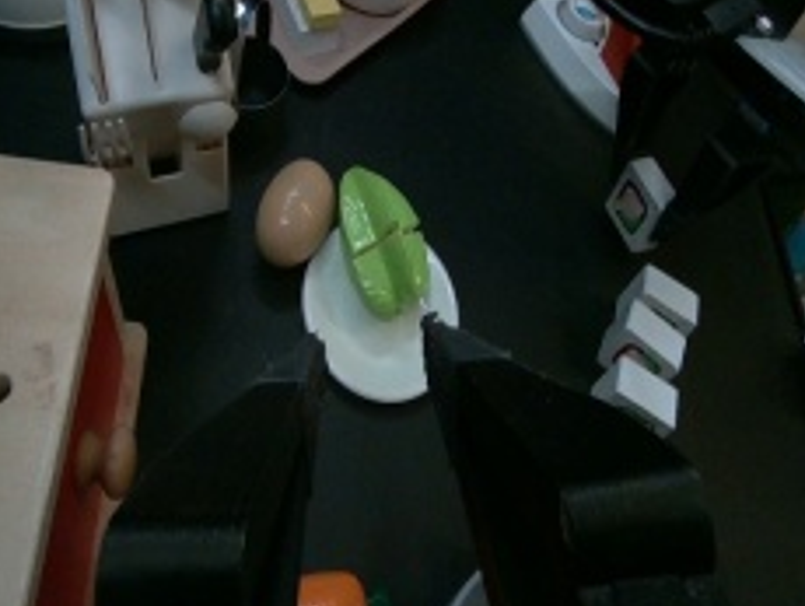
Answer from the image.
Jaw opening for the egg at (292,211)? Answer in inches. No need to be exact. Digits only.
2

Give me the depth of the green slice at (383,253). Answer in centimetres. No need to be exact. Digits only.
36

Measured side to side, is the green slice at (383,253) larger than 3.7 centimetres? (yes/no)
Yes.

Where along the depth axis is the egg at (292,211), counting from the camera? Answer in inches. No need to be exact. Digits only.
14

